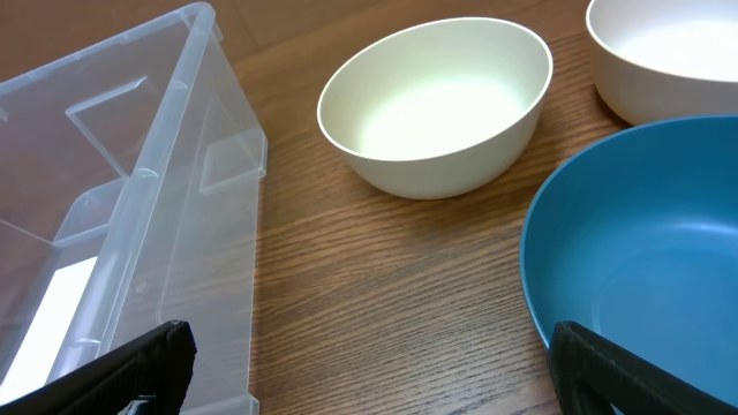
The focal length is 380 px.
Which horizontal direction in the frame leads the blue bowl at pixel [629, 242] to the container at pixel [81, 242]?
A: right B: left
B
In the direction the gripper is pointing, would moving 500 mm take the fingertips beyond the container at pixel [81, 242]?
A: No B: Yes
B
is the container at pixel [81, 242] closer to the camera than the blue bowl at pixel [629, 242] or farther? pick one please
A: farther B: closer
A
